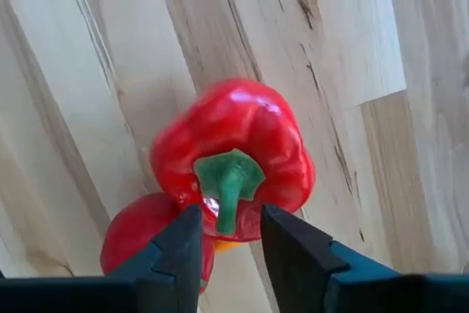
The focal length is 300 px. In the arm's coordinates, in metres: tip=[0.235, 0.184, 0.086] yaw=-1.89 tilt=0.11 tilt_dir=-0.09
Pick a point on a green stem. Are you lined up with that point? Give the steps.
Green stem: at (225, 186)
Going straight down, the gripper lands at: (236, 207)
Gap right in the image ≈ -0.003 m
Gap up in the image ≈ 0.006 m
Image right, in the arm's axes = (cos(yaw), sin(yaw)) = (cos(-1.89), sin(-1.89)) = (-0.314, -0.949)
Image up, in the arm's axes = (-sin(yaw), cos(yaw)) = (0.949, -0.314)
Move = gap right × image right + gap up × image up = -0.003 × (-0.314, -0.949) + 0.006 × (0.949, -0.314) = (0.007, 0.001) m
New position = tip + move = (0.235, 0.184) + (0.007, 0.001) = (0.242, 0.185) m
Distance to move = √(0.007² + 0.001²) = 0.007 m
Lined up (within 0.02 m)? 0.007 < 0.02, so yes
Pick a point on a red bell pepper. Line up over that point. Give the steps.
Red bell pepper: at (230, 169)
Going straight down, the gripper lands at: (236, 207)
Gap right in the image ≈ -0.002 m
Gap up in the image ≈ 0.013 m
Image right, in the arm's axes = (cos(yaw), sin(yaw)) = (cos(-1.89), sin(-1.89)) = (-0.314, -0.949)
Image up, in the arm's axes = (-sin(yaw), cos(yaw)) = (0.949, -0.314)
Move = gap right × image right + gap up × image up = -0.002 × (-0.314, -0.949) + 0.013 × (0.949, -0.314) = (0.013, -0.002) m
New position = tip + move = (0.235, 0.184) + (0.013, -0.002) = (0.248, 0.182) m
Distance to move = √(0.013² + (-0.002)²) = 0.013 m
Lined up already (within 0.02 m)? 0.013 < 0.02, so yes
